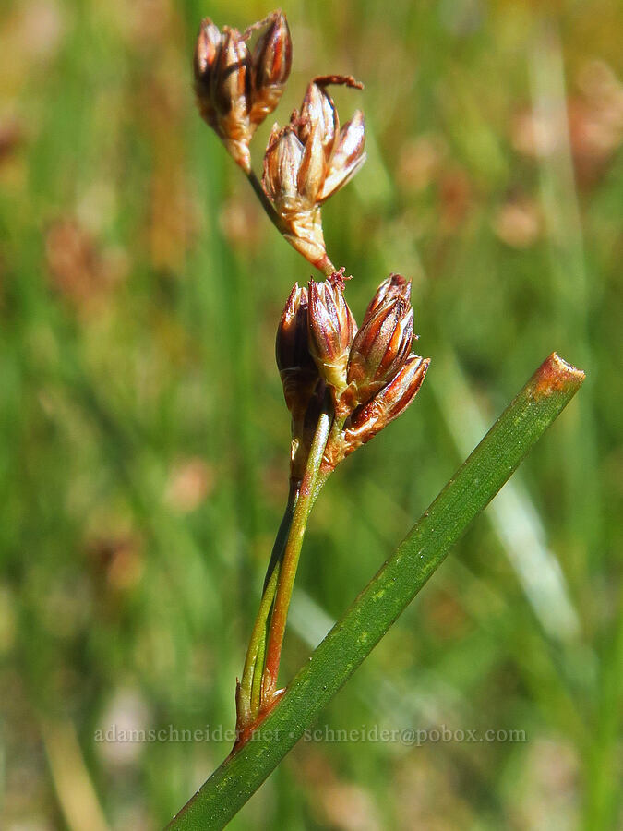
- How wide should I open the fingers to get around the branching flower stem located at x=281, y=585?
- 0.1 cm
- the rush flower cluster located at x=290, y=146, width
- 0.7 cm
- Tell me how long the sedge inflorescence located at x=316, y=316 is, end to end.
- 3.0 cm
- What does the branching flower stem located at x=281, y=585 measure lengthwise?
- 1.3 cm
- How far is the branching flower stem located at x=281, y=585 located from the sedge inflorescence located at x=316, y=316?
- 1.1 cm
